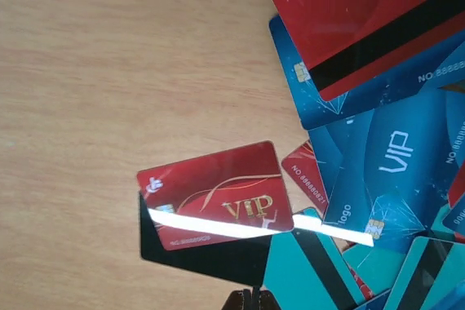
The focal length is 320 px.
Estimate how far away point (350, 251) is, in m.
0.185
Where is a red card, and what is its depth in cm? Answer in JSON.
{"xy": [224, 196], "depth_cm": 18.6}
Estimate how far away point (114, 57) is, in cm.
16.6
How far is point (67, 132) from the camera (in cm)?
18.9
